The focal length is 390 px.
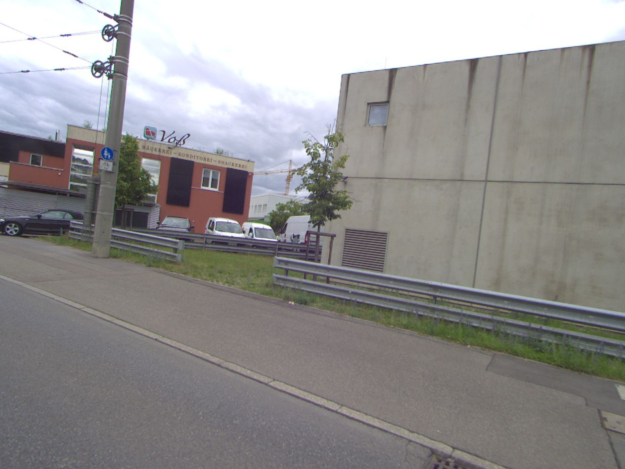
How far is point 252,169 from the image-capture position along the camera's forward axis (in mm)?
32066

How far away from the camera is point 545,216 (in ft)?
36.0

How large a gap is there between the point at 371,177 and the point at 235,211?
19758 mm

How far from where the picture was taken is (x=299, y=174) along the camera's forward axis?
11.7m

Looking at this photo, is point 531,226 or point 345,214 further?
point 345,214

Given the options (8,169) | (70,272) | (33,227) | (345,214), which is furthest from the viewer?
(8,169)

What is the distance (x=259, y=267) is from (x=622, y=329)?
11.6 metres

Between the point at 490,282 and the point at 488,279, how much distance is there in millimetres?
121

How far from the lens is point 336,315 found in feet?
26.0

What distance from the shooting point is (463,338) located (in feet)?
22.8

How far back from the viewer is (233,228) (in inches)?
908

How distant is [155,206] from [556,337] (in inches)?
1104

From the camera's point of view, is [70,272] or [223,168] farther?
[223,168]

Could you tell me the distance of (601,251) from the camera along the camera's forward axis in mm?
10330

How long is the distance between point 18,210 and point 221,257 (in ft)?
50.2

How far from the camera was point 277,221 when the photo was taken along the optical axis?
117 ft

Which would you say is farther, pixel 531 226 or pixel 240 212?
pixel 240 212

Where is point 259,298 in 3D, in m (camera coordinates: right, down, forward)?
(-1.24, 1.43, 8.96)

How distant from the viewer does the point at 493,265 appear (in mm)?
11543

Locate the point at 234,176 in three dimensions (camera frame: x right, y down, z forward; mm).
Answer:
(-6387, -4498, 31379)

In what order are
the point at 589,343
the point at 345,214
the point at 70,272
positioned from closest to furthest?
the point at 589,343, the point at 70,272, the point at 345,214

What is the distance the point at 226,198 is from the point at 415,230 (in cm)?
2139

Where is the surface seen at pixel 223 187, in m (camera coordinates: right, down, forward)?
(-7.24, -3.62, 31.10)
